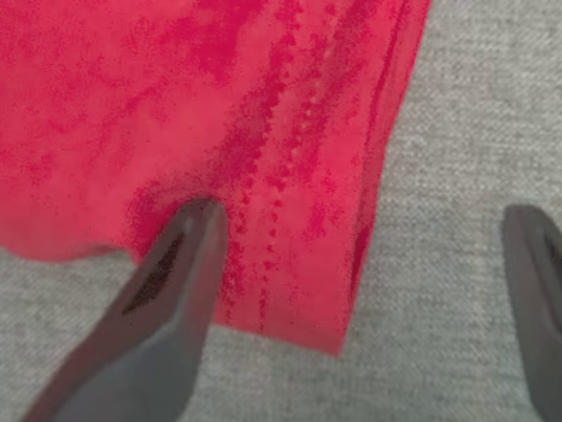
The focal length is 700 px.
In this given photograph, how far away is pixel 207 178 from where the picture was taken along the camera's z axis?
4.66 inches

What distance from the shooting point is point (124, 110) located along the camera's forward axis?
4.76 inches

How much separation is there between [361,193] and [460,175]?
0.018 m

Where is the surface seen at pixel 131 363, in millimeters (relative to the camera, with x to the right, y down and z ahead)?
(-16, 17, 79)

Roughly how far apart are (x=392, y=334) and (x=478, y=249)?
0.021 metres

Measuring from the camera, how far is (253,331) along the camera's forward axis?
0.393 feet

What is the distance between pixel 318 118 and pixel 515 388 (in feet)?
0.183

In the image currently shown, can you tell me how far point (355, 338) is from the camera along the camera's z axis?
0.393 feet

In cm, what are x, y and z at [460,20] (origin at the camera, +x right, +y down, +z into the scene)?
(3.0, -3.2, 11.2)

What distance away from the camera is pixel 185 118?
11.7 cm

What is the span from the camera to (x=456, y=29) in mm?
112

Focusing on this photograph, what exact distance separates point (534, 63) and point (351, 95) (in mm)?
31

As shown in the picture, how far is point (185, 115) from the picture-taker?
0.117 m

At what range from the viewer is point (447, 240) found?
4.55 inches

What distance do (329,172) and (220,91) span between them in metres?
0.023

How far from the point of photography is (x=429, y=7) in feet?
0.366

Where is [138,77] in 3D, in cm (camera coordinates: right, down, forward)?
(-2.5, -2.3, 12.1)
